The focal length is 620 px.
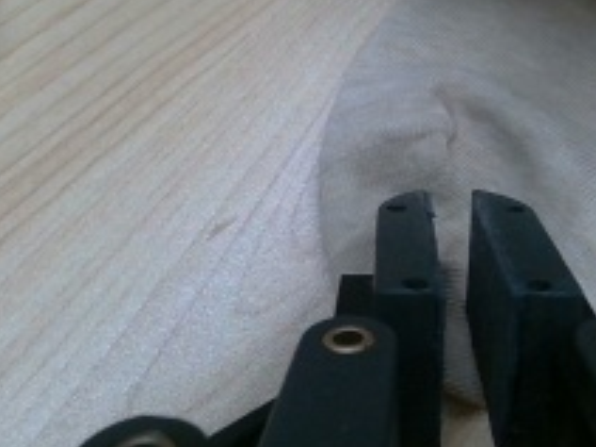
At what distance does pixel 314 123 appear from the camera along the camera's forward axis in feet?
0.433

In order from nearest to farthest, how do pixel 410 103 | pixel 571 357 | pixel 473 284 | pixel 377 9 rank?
pixel 571 357, pixel 473 284, pixel 410 103, pixel 377 9

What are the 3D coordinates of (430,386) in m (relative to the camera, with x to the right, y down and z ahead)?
(0.016, 0.019, 0.072)

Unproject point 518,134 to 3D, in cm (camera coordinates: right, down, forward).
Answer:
(4.0, -1.6, 10.8)

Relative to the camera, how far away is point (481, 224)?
0.274 feet

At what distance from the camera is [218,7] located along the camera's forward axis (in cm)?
14.9

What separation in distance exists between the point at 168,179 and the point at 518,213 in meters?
0.074

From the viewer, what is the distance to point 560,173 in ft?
0.339

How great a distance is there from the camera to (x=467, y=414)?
0.094 m

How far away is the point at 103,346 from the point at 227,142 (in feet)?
0.153

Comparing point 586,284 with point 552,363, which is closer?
point 552,363

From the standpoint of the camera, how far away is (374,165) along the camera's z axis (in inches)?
4.19

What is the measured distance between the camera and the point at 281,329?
0.114 m

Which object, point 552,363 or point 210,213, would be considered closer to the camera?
point 552,363

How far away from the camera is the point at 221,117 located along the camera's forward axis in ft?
0.445

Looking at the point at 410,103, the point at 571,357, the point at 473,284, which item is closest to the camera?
the point at 571,357

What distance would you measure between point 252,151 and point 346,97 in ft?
0.075

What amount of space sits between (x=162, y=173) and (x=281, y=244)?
0.098 feet

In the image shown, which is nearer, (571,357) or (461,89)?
(571,357)

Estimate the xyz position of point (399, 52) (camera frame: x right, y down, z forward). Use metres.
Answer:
(0.021, -0.036, 0.126)

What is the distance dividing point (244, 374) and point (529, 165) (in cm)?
6.3

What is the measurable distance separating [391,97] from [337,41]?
3.2cm

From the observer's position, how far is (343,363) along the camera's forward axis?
0.211ft
